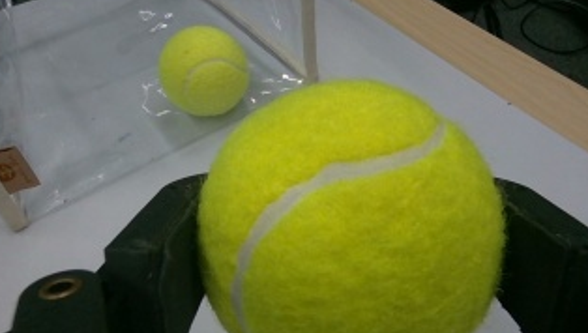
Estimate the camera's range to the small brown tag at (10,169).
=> Roughly 24.9 cm from the viewpoint.
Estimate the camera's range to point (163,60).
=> Roughly 29.5 cm from the viewpoint.
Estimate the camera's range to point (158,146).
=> Roughly 31.3 cm from the viewpoint.
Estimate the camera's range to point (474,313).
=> Roughly 7.3 cm from the viewpoint.
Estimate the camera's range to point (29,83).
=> Roughly 36.3 cm from the viewpoint.
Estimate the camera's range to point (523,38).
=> Roughly 143.2 cm from the viewpoint.
